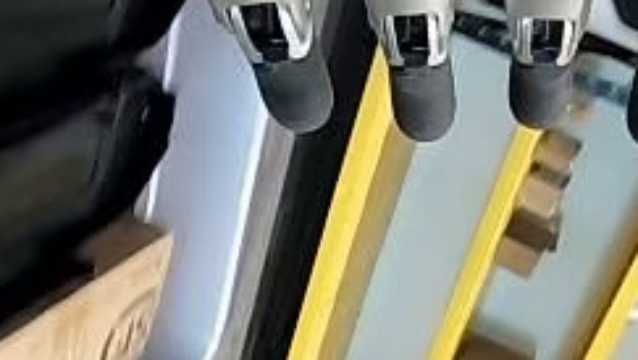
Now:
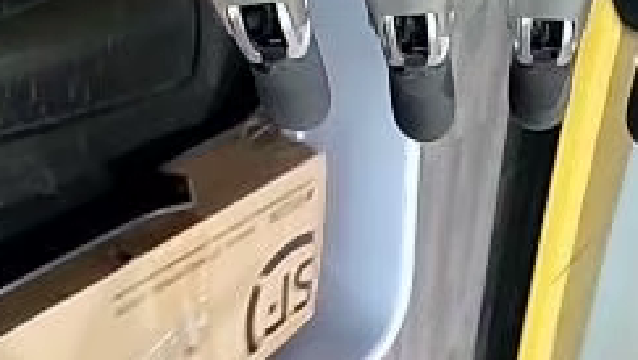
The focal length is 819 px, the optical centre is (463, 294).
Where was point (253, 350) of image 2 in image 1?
out of view
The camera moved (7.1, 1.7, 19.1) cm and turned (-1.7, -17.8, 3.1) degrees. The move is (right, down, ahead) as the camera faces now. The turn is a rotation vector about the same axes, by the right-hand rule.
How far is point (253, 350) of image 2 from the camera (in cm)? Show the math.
Match in image 1: out of view, so can't triangulate
Depth: about 52.8 cm
